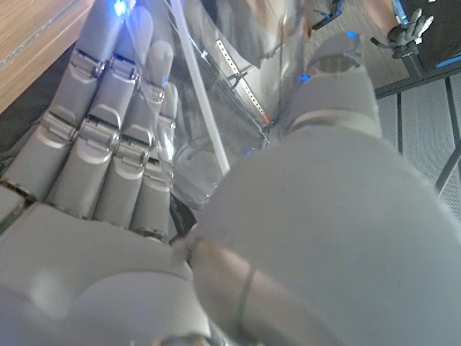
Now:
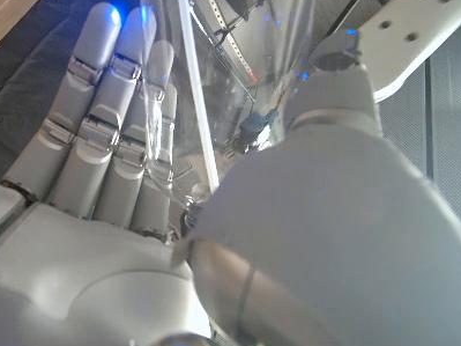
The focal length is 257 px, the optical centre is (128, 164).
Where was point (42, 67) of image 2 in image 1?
hidden
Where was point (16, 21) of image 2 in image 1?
[47, 67]
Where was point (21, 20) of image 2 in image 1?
[51, 66]
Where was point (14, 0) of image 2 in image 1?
[48, 50]
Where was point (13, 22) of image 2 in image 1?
[44, 68]
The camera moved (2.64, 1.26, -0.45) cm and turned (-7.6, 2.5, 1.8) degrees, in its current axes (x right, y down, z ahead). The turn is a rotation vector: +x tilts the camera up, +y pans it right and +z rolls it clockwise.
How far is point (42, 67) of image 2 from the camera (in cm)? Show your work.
Same point in image 1: hidden, so can't triangulate
Depth by eye ~ 72.2 cm
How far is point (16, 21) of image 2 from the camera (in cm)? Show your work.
Same point in image 1: (47, 67)
Lens distortion: small, but non-square pixels can throw off triangulation
Depth by eye ~ 68.4 cm
